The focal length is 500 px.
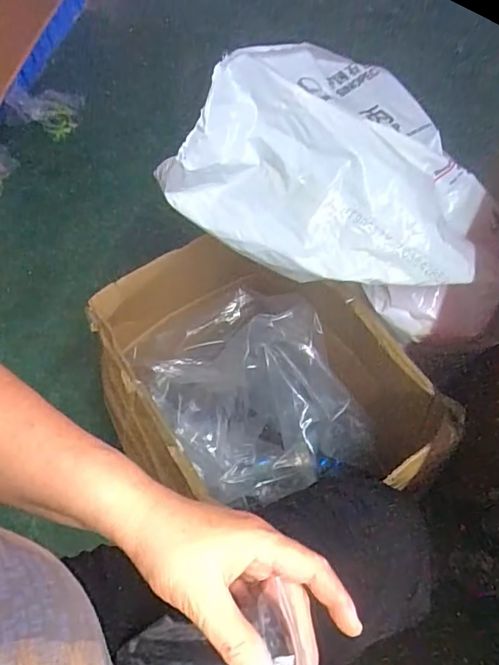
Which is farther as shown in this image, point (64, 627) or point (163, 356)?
point (163, 356)

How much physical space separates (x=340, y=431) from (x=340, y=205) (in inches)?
15.87

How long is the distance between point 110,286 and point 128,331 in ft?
0.482

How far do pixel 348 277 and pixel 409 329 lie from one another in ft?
0.542

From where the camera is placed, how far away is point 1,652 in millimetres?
176

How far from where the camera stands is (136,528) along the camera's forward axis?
0.308 m

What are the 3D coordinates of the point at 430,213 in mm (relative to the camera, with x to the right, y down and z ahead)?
(244, -161, 681)

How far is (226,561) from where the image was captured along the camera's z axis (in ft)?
0.989

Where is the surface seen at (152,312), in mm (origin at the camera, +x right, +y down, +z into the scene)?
(-184, -38, 956)

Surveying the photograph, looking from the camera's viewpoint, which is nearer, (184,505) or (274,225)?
(184,505)

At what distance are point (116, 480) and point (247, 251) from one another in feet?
1.560

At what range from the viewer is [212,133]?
0.672 metres

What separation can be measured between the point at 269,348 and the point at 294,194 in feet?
0.907

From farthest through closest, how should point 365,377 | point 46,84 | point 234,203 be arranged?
point 46,84, point 365,377, point 234,203

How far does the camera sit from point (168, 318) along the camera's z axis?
104.8cm

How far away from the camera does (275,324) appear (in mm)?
887

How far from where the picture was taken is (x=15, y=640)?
0.598ft

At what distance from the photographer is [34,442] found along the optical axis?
32.6cm

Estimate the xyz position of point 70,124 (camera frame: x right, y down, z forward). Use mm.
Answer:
(-732, -848, 2057)

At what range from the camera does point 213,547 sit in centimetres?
30.4

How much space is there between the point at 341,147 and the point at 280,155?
86mm

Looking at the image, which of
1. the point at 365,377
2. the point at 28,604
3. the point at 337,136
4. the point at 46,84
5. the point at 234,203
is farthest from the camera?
the point at 46,84

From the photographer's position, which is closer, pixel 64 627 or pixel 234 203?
pixel 64 627
